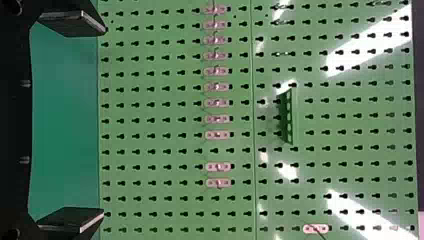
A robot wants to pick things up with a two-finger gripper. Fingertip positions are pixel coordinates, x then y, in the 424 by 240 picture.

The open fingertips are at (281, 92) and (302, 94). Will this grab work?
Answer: No

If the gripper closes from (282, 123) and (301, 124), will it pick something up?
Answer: Yes

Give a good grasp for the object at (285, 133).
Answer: [[281, 121], [301, 117]]

